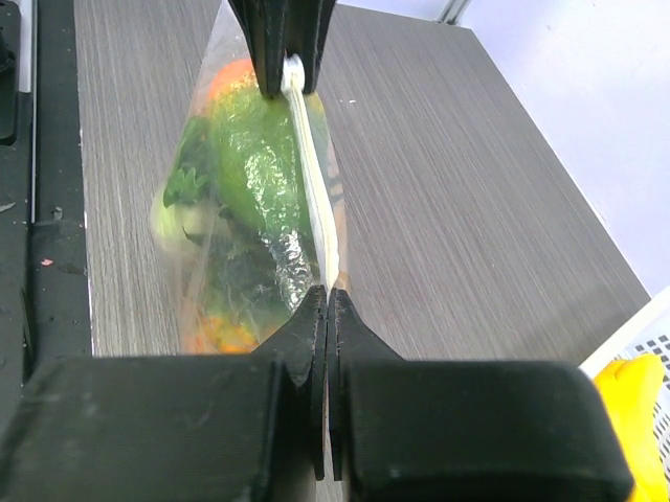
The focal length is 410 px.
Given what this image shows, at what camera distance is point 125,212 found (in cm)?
37.7

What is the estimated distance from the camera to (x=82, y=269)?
34.9 centimetres

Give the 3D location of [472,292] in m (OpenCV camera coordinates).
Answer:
(0.158, 0.049, 0.475)

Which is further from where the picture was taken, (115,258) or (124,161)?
(124,161)

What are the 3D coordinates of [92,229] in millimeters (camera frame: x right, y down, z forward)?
(-215, -18, 359)

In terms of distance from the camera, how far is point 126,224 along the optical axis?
0.372 metres

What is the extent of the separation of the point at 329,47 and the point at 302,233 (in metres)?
0.546

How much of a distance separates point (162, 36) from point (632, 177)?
0.681m

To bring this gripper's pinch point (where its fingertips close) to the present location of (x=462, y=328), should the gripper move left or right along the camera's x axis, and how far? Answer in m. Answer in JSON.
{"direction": "right", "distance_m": 0.139}

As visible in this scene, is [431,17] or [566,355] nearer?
[566,355]

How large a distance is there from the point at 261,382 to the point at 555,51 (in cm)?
82.1

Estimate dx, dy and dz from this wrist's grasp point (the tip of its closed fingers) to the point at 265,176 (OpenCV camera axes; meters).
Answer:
(-0.029, -0.051, 0.035)

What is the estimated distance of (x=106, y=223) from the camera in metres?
0.366

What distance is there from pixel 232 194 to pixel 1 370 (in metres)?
0.237

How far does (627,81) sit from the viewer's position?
1.937ft

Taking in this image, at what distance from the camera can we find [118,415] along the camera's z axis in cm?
3.2

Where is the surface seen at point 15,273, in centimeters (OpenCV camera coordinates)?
(-25.3, 1.8, 32.0)

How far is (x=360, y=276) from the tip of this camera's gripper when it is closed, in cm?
28.4

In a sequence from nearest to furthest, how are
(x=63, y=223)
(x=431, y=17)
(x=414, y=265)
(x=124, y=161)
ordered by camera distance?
(x=63, y=223)
(x=124, y=161)
(x=414, y=265)
(x=431, y=17)

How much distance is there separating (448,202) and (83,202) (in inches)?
16.33

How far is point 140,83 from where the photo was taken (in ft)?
1.515

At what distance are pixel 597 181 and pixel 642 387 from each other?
1.228ft

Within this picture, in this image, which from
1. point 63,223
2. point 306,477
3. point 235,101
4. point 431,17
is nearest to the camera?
point 306,477

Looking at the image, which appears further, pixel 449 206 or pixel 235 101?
pixel 449 206

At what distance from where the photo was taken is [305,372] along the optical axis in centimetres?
7.4

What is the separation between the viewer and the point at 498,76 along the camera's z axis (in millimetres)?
766

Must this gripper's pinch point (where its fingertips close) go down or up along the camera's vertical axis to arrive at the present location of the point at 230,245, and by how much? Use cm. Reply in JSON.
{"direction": "up", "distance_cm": 2.1}
